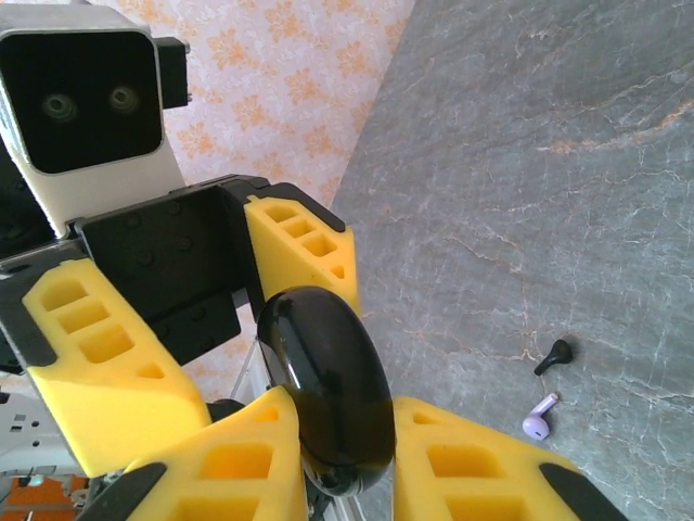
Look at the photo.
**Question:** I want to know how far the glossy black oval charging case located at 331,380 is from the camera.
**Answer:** 8.0cm

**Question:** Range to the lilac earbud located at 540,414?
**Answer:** 28.5cm

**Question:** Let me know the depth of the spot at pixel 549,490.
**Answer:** 5.7cm

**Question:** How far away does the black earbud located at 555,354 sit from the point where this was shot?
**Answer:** 28.1cm

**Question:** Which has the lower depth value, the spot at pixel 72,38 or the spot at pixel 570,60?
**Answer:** the spot at pixel 72,38

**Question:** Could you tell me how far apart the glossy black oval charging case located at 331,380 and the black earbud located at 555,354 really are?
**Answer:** 24.8cm

